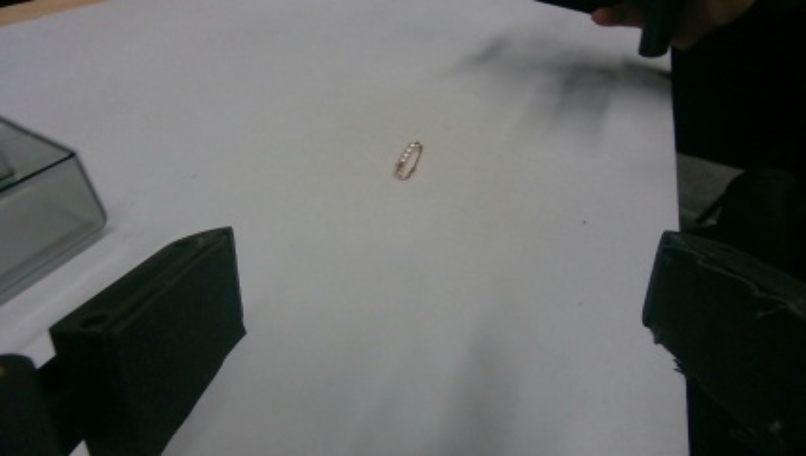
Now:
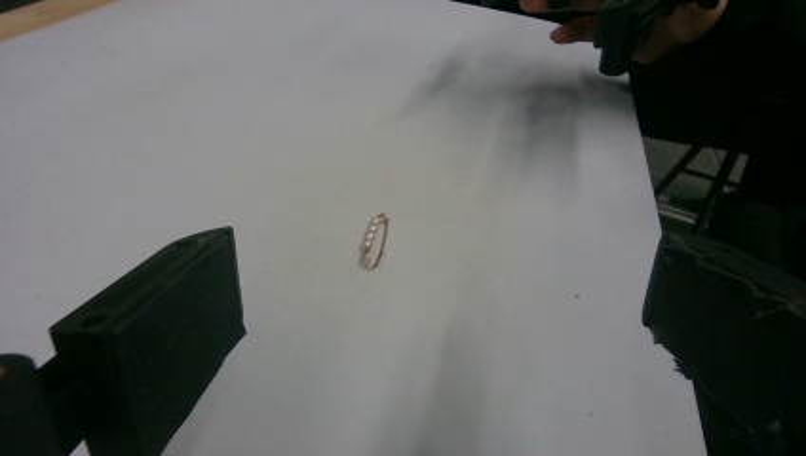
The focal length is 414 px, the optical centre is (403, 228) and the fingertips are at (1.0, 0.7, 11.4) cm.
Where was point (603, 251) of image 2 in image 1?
[617, 195]
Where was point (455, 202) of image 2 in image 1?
[484, 143]
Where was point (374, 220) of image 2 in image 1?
[411, 145]
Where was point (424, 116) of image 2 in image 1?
[464, 80]
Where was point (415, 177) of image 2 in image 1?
[450, 121]
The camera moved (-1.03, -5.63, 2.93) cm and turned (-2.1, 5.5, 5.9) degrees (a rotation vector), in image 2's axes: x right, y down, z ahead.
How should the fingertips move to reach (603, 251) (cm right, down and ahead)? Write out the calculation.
Same point in image 1: (617, 195)
Lens distortion: small
Without the rotation = (617, 195) rotated by (2.1, -5.5, -5.9) degrees = (565, 162)
Disparity in y = 162 - 251 = -89 px
Pixels from centre = 162 - 228 = -66 px
Depth = (focal length × move down - pixels from centre × move ahead) / disparity = (414 × (-5.63) - (-66) × 2.93) / (-89) = (-2330.82 - (-193.38)) / (-89) = -2137.44 / (-89) = 24.0 cm
Right of the camera = (x - centre x) × depth / focal length = (603 - 403) × 24.0 / 414 = 11.6 cm
Down from the camera = (y - centre y) × depth / focal length = (251 - 228) × 24.0 / 414 = 1.3 cm
From the fingertips = (right, down, depth) - fingertips = (11.6, 1.3, 24.0) - (1.0, 0.7, 11.4) = (10.6, 0.6, 12.6) cm
Is that point where the fingertips would close? no
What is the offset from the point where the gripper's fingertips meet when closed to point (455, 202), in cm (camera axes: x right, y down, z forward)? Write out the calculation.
Same point in image 1: (484, 143)
Lens distortion: small
Without the rotation = (484, 143) rotated by (2.1, -5.5, -5.9) degrees = (434, 122)
Disparity in y = 122 - 202 = -80 px
Pixels from centre = 122 - 228 = -106 px
Depth = (focal length × move down - pixels from centre × move ahead) / disparity = (414 × (-5.63) - (-106) × 2.93) / (-80) = (-2330.82 - (-310.58)) / (-80) = -2020.24 / (-80) = 25.3 cm
Right of the camera = (x - centre x) × depth / focal length = (455 - 403) × 25.3 / 414 = 3.2 cm
Down from the camera = (y - centre y) × depth / focal length = (202 - 228) × 25.3 / 414 = -1.6 cm
From the fingertips = (right, down, depth) - fingertips = (3.2, -1.6, 25.3) - (1.0, 0.7, 11.4) = (2.2, -2.3, 13.9) cm
Is that point where the fingertips would close? no
